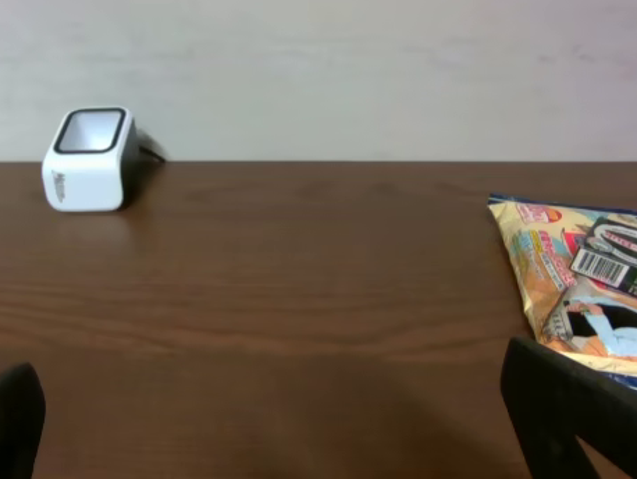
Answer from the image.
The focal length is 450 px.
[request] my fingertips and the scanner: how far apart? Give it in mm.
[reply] 446 mm
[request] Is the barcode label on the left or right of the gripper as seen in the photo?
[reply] right
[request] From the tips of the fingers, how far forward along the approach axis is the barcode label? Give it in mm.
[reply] 204 mm
